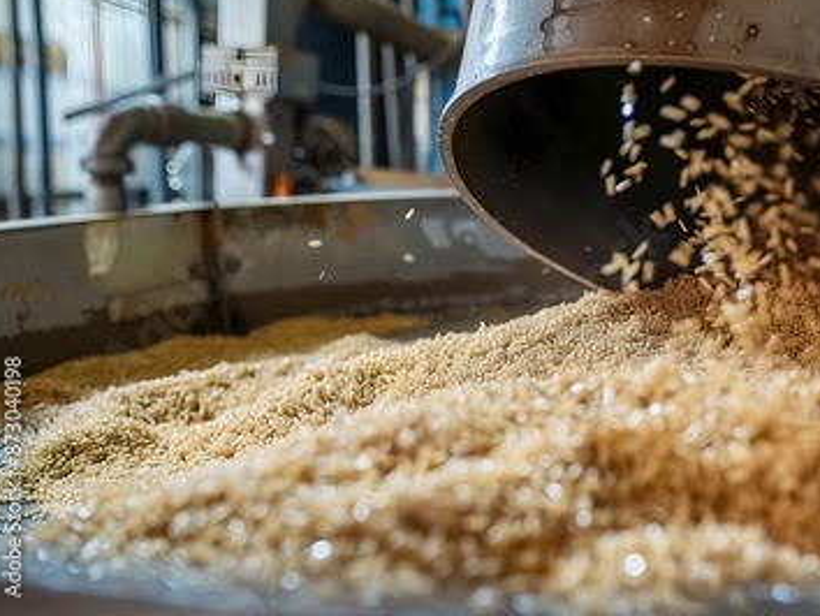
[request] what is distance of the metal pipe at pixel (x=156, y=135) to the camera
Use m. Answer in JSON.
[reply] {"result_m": 2.40}
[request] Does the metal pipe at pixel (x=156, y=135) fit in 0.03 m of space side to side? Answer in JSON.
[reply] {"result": false}
